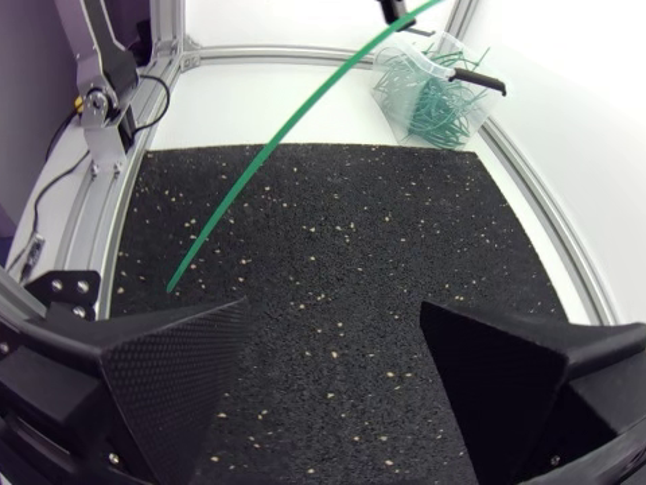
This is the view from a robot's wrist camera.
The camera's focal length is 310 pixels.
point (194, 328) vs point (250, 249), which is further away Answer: Point (250, 249).
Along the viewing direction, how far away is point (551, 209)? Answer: About 445 mm.
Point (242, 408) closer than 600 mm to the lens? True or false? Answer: True.
